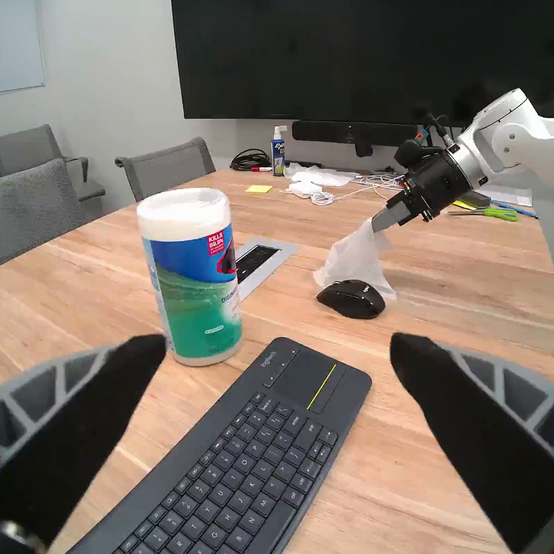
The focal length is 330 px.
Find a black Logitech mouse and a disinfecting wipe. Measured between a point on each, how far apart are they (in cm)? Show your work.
Black Logitech mouse: at (352, 298), depth ≈ 51.2 cm
Disinfecting wipe: at (186, 222), depth ≈ 34.6 cm
Offset in the image plane ≈ 23.2 cm
Depth offset = 51.2 − 34.6 = 16.6 cm
Total distance = √(offset in the image plane² + depth offset²) = √(23.2² + 16.6²) = 28.5 cm
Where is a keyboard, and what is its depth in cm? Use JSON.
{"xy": [205, 526], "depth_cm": 24.6}
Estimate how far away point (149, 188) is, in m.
1.171
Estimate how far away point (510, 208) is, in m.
0.916
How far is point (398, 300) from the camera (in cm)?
55.4
